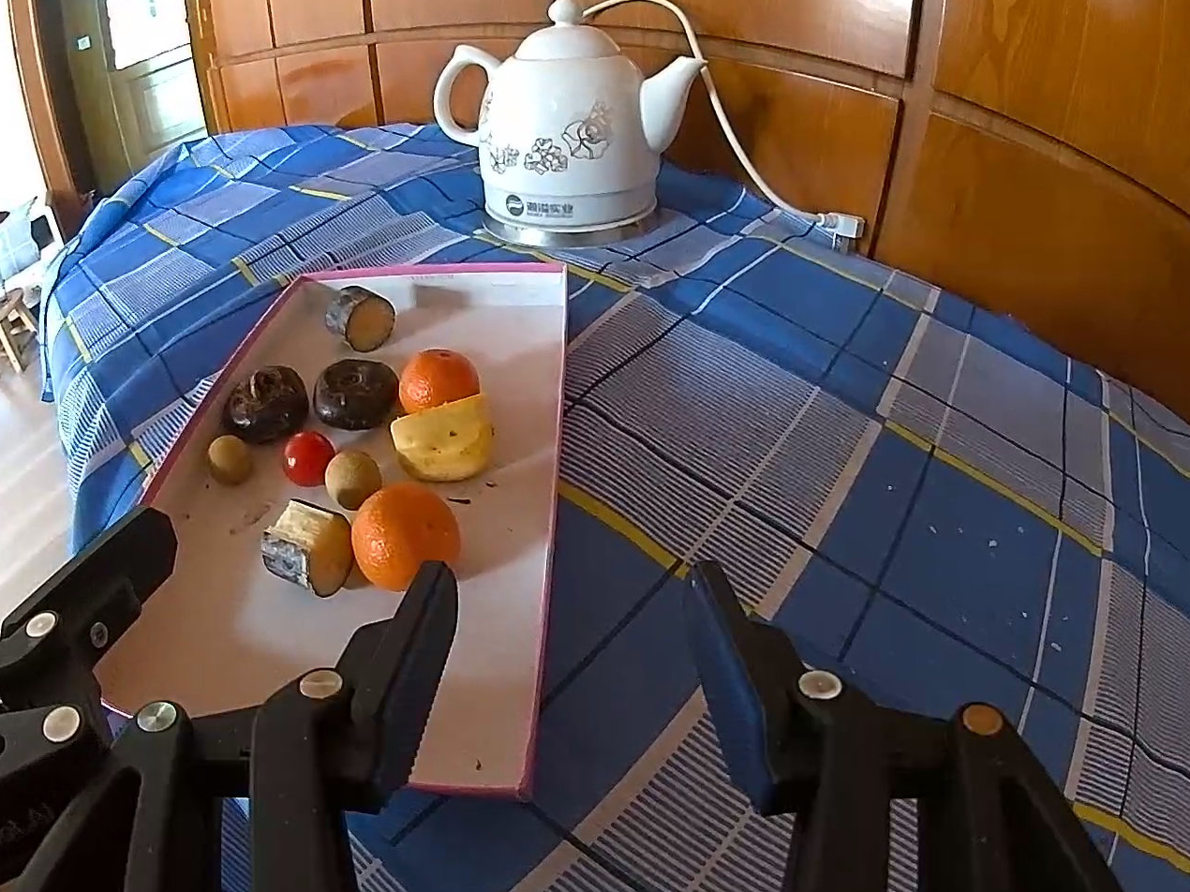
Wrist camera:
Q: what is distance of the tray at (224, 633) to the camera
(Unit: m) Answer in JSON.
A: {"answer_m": 0.192}
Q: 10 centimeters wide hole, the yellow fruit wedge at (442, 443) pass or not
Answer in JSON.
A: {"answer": true}
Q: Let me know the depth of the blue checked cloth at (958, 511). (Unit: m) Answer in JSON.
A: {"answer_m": 0.245}
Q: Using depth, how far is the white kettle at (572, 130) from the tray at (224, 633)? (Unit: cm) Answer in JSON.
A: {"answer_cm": 37.6}
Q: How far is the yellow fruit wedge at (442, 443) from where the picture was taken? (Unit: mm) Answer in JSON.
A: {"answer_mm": 240}
